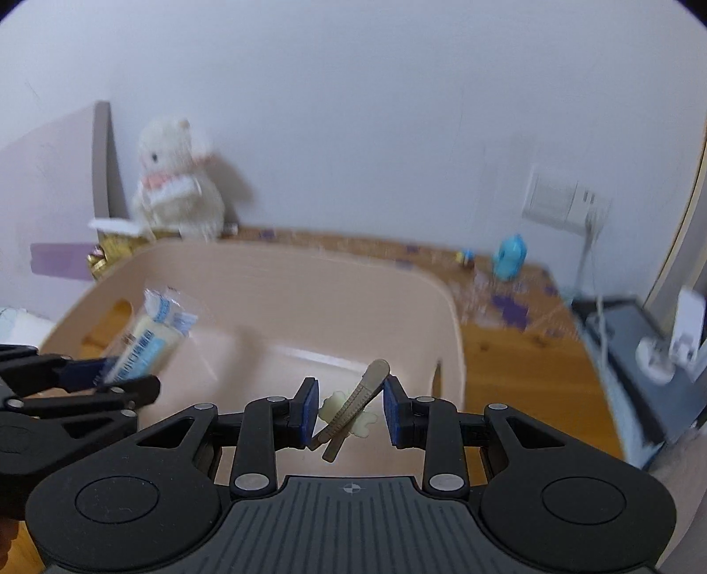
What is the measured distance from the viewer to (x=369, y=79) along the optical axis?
39.6 cm

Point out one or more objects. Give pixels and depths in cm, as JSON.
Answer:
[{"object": "brown hair clip", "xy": [356, 402], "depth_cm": 13.3}, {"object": "wooden table", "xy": [522, 353], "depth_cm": 35.6}]

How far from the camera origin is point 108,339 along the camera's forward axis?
1.089 feet

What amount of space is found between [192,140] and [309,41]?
22.9 centimetres

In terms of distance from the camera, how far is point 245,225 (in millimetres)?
576

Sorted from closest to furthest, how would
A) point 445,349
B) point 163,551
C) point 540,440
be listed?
1. point 163,551
2. point 540,440
3. point 445,349

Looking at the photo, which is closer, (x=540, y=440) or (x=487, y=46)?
(x=540, y=440)

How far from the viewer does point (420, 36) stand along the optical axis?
34.2 cm

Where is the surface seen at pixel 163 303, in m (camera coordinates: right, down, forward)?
(-0.131, -0.004, 0.202)

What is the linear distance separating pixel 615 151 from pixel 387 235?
44.6 centimetres

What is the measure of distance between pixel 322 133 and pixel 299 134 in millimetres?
36

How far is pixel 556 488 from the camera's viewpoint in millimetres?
49

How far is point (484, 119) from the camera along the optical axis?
40.6 centimetres

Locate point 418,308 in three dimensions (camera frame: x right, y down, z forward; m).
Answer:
(0.053, 0.000, 0.267)

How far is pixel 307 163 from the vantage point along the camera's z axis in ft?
1.61

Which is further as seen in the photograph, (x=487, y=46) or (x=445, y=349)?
(x=487, y=46)

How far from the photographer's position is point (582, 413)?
28.6cm

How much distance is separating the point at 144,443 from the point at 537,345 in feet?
1.36
